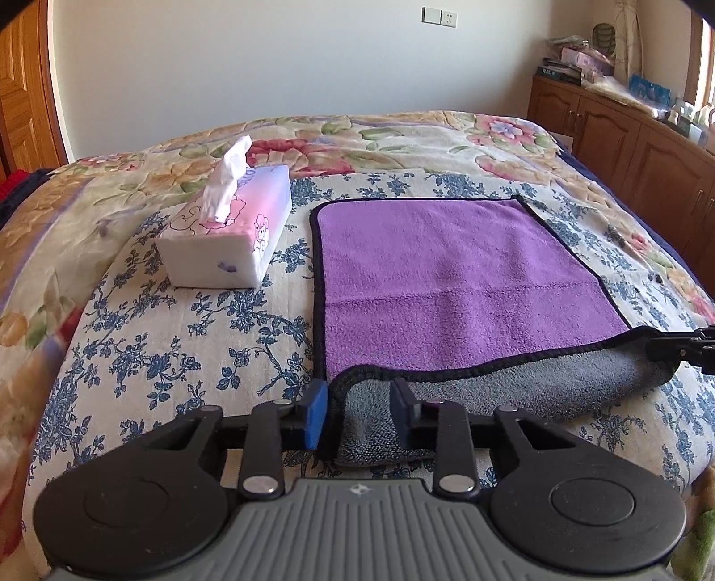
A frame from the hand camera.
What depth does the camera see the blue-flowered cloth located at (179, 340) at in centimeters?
~21.8 cm
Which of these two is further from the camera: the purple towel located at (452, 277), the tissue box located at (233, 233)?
the purple towel
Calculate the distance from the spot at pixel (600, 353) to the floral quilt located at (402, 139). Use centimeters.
~60.6 cm
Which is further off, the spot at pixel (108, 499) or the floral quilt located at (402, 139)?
the floral quilt located at (402, 139)
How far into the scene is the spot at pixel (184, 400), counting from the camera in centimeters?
~18.3 cm
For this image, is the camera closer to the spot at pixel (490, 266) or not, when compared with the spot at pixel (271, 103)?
yes
